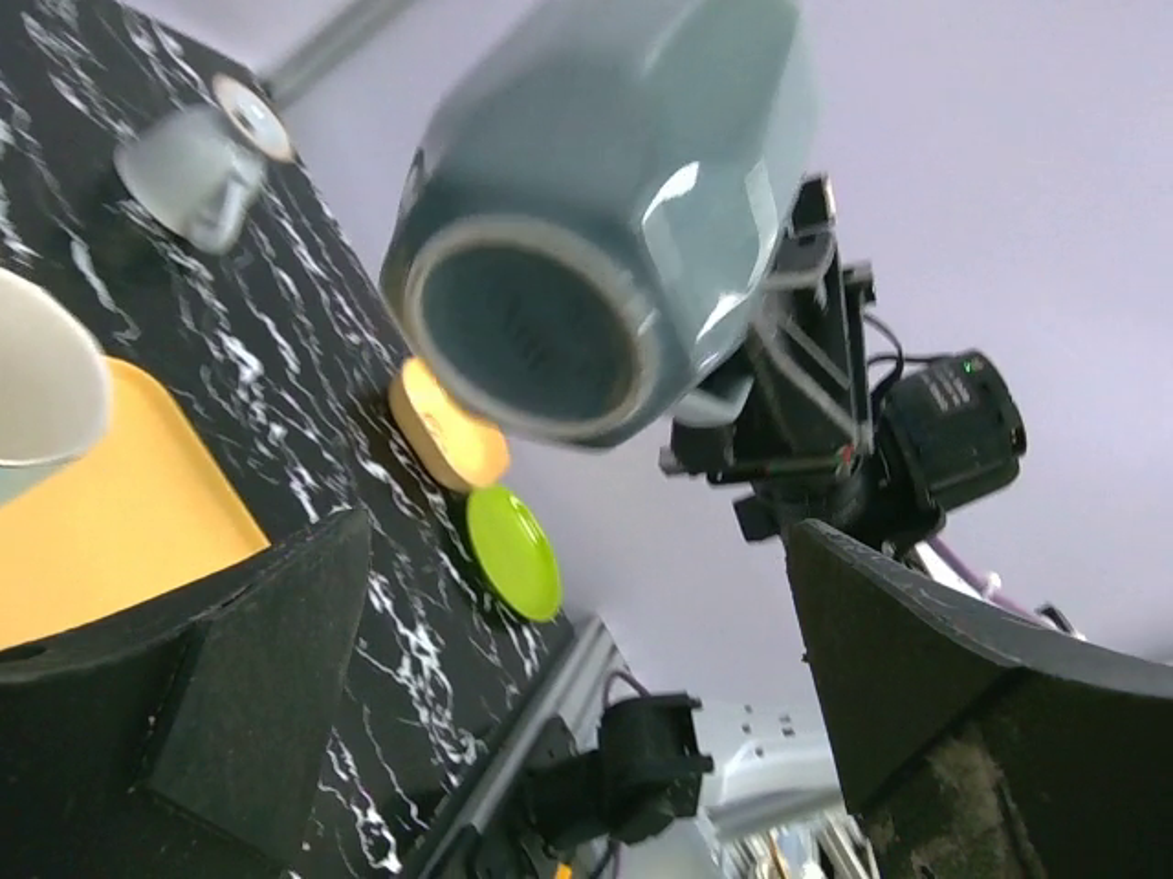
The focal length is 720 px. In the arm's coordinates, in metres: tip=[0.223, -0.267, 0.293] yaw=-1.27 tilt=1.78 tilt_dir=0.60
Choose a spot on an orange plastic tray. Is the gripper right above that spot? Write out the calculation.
Orange plastic tray: at (140, 517)
Going straight down, the gripper lands: left of the image
Gap right in the image ≈ -0.029 m, ignoring height (the point only appears right of the landing spot because of the viewpoint)
Gap up in the image ≈ 0.196 m
Image right, in the arm's axes = (cos(yaw), sin(yaw)) = (cos(-1.27), sin(-1.27)) = (0.296, -0.955)
Image up, in the arm's axes = (-sin(yaw), cos(yaw)) = (0.955, 0.296)
Move = gap right × image right + gap up × image up = -0.029 × (0.296, -0.955) + 0.196 × (0.955, 0.296) = (0.179, 0.086) m
New position = tip + move = (0.223, -0.267) + (0.179, 0.086) = (0.402, -0.181) m
Length of the move = √(0.179² + 0.086²) = 0.199 m
Lined up (within 0.02 m)? 0.199 ≥ 0.02, so no
